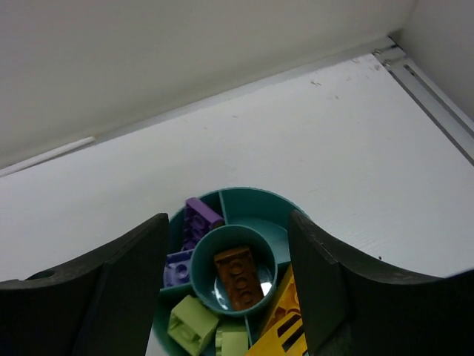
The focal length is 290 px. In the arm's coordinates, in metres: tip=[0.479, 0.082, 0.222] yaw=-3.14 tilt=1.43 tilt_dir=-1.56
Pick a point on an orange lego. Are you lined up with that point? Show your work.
Orange lego: pixel (234, 263)
Going straight down, the gripper lands at: (246, 270)
Offset right in the image ≈ -0.010 m
Offset up in the image ≈ 0.005 m
Image right, in the arm's axes = (cos(yaw), sin(yaw)) = (cos(-3.14), sin(-3.14)) = (-1.000, -0.002)
Image up, in the arm's axes = (-sin(yaw), cos(yaw)) = (0.002, -1.000)
Move = offset right · image right + offset up · image up = -0.010 · (-1.000, -0.002) + 0.005 · (0.002, -1.000) = (0.010, -0.005) m
New position = tip + move = (0.479, 0.082) + (0.010, -0.005) = (0.489, 0.077) m
Length of the move = √(0.010² + (-0.005)²) = 0.011 m
Lined up (within 0.02 m)? 0.011 < 0.02, so yes
